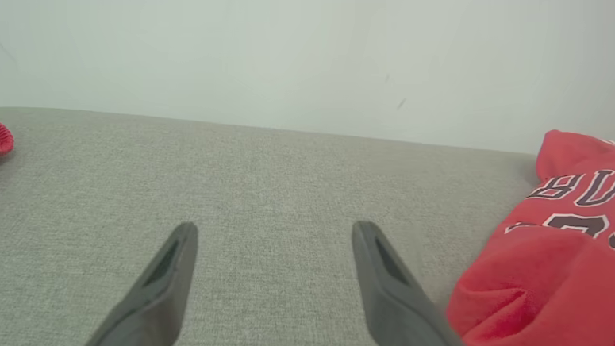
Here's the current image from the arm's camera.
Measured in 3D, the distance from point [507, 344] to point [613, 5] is 644 millimeters.
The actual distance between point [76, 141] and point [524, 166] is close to 458 millimeters.
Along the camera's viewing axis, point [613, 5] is 609 millimeters out.
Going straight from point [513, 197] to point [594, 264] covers 172 millimeters.
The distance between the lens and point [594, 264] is 195 millimeters.
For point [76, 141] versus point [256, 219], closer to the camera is point [256, 219].
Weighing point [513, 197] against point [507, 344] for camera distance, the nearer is point [507, 344].
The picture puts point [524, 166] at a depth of 438 millimeters.
